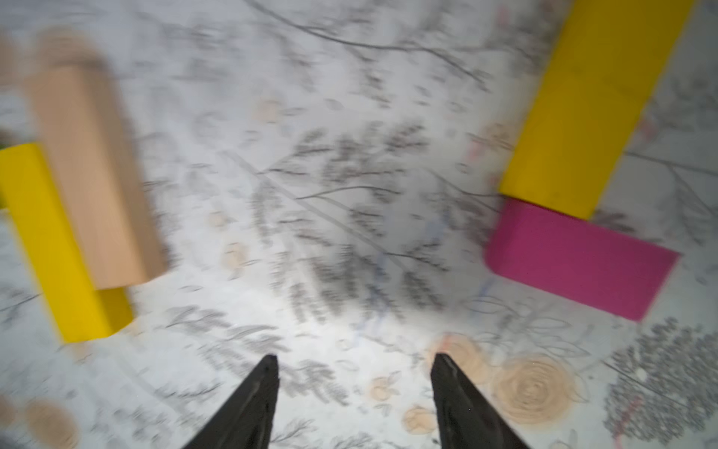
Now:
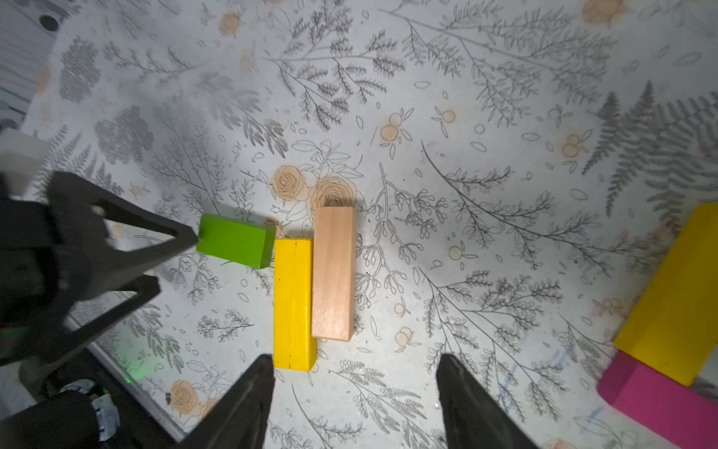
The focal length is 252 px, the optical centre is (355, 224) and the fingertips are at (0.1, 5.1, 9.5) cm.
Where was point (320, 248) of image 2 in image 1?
[55, 153]
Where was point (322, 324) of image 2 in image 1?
[101, 268]
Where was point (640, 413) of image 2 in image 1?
[533, 271]
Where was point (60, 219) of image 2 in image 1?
out of view
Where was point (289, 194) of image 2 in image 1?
[6, 77]
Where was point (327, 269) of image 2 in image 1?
[78, 183]
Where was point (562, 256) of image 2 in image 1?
[420, 75]
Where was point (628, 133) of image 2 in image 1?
out of view
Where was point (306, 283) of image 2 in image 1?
[54, 213]
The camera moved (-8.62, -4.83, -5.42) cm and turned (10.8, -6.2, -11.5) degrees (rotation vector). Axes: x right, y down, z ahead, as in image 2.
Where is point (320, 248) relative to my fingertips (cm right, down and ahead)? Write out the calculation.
Same point in image 1: (55, 153)
Lens distortion: small
Without the rotation = (55, 153) rotated by (-10.8, 6.2, 11.5) degrees = (138, 160)
Disparity in x = 138 - 320 = -182 px
Pixels from centre = 138 - 355 = -217 px
Depth = (focal length × move right - pixels from centre × move ahead) / disparity = (252 × (-8.62) - (-217) × (-5.42)) / (-182) = (-2172.24 - 1176.14) / (-182) = -3348.38 / (-182) = 18.4 cm
Right of the camera ≈ -2.6 cm
Down from the camera ≈ 1.6 cm
Offset = (right, down, depth) - fingertips = (-2.6, 1.6, 18.4) - (0.1, 5.1, 9.5) = (-2.7, -3.5, 8.9) cm
Would the fingertips close on that exact spot? no
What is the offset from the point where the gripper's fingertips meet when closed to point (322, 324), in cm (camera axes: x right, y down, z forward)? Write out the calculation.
Same point in image 1: (101, 268)
Lens distortion: small
Without the rotation = (101, 268) rotated by (-10.8, 6.2, 11.5) degrees = (136, 265)
Disparity in x = 136 - 322 = -186 px
Pixels from centre = 136 - 355 = -219 px
Depth = (focal length × move right - pixels from centre × move ahead) / disparity = (252 × (-8.62) - (-219) × (-5.42)) / (-186) = (-2172.24 - 1186.98) / (-186) = -3359.22 / (-186) = 18.1 cm
Right of the camera ≈ -2.4 cm
Down from the camera ≈ 6.8 cm
Offset = (right, down, depth) - fingertips = (-2.4, 6.8, 18.1) - (0.1, 5.1, 9.5) = (-2.5, 1.7, 8.6) cm
Would the fingertips close on that exact spot? no
